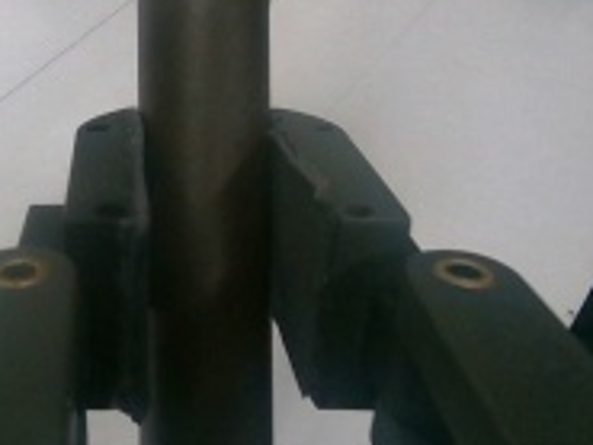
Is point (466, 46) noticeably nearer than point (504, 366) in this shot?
No

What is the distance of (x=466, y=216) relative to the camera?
0.864ft

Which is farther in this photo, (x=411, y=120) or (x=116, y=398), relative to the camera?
(x=411, y=120)

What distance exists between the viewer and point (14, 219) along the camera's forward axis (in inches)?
8.51

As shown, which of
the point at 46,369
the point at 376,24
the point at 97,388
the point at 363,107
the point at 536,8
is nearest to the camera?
the point at 46,369

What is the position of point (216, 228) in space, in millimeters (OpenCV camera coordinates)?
(-11, 1, 92)

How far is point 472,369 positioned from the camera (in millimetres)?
67

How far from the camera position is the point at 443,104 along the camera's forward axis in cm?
28.9

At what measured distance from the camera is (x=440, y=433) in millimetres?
73

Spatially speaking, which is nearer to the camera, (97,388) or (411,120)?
(97,388)

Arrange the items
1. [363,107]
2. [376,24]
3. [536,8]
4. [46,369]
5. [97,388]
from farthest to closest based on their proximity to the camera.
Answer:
[536,8], [376,24], [363,107], [97,388], [46,369]

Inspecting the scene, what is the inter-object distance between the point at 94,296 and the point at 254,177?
0.028 m

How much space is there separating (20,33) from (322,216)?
21.4 cm

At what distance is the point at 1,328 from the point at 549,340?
0.054 m

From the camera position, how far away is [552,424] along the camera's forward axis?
0.203 feet

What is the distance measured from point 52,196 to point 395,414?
171 millimetres

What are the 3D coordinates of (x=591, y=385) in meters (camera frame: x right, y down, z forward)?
(0.025, 0.015, 0.067)

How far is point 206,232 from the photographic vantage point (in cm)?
9.2

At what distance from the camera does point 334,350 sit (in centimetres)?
8.6

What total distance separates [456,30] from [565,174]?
76mm

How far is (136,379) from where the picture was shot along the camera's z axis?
0.273 feet

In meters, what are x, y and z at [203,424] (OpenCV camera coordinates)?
(-0.013, 0.027, 0.092)
